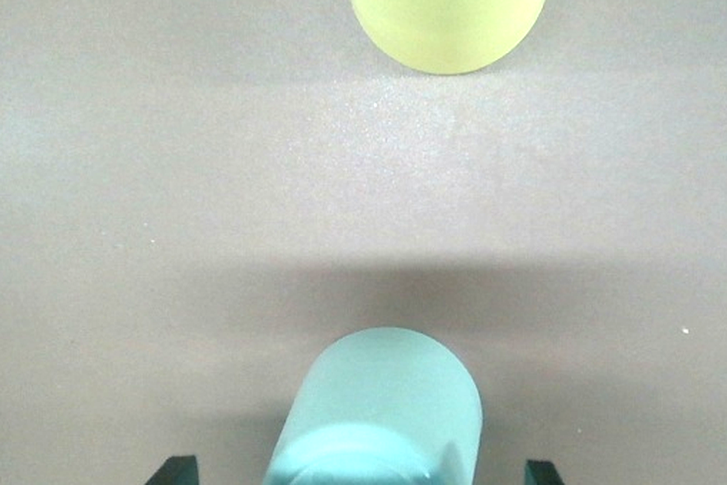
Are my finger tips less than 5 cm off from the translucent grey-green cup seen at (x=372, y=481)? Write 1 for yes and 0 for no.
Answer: 1
